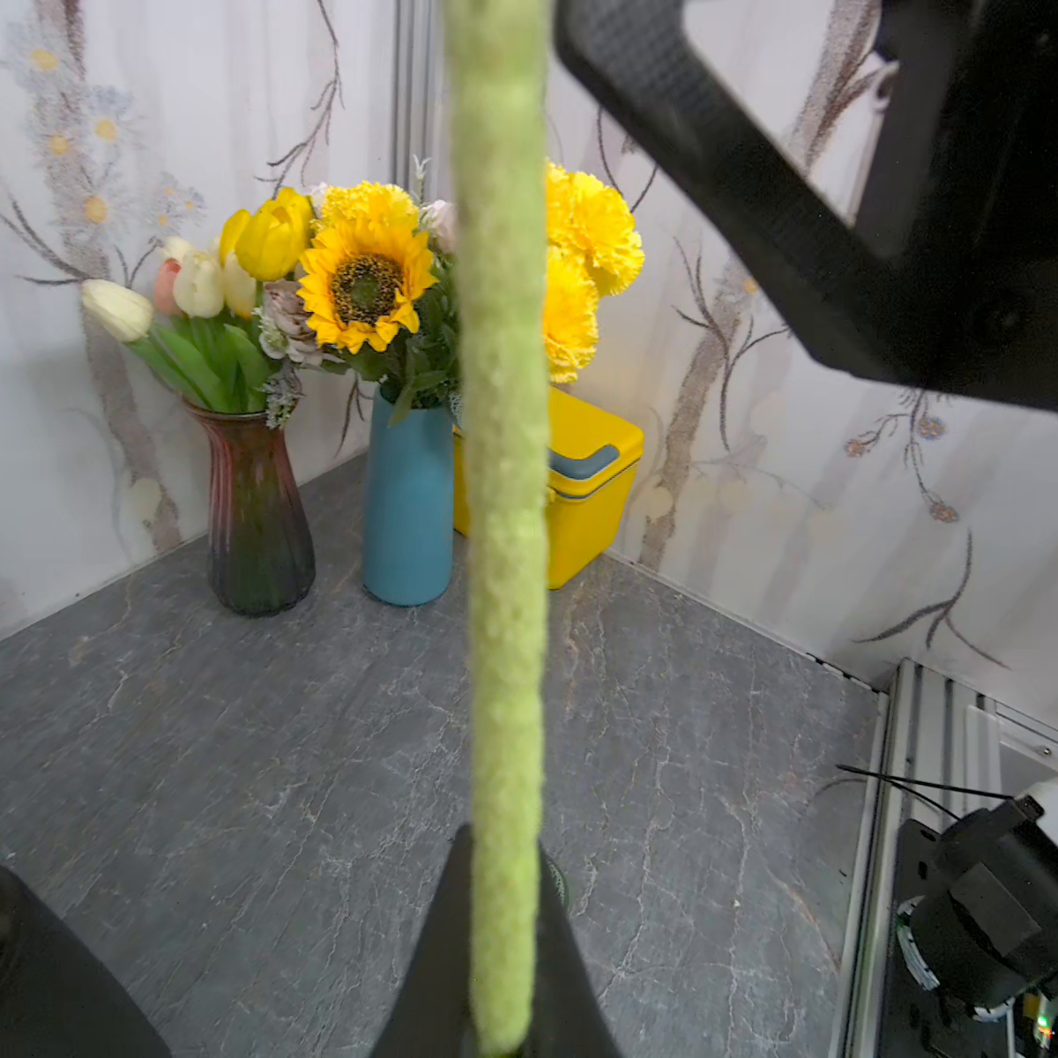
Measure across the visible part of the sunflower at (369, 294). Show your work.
Actual span ~ 8.4 cm
Edge pixels: (358, 218), (377, 350)
Apparent span = sqrt((377 - 358)**2 + (350 - 218)**2) = 133 px
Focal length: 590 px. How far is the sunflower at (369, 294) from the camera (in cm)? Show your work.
Depth = focal length * actual span / apparent span = 590 * 8.4 / 133 = 37.3 cm
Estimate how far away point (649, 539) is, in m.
0.79
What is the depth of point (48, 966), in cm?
21.0
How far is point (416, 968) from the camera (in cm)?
6.6
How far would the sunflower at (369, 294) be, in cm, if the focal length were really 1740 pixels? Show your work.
Depth = focal length * actual span / apparent span = 1740 * 8.4 / 133 = 109.9 cm
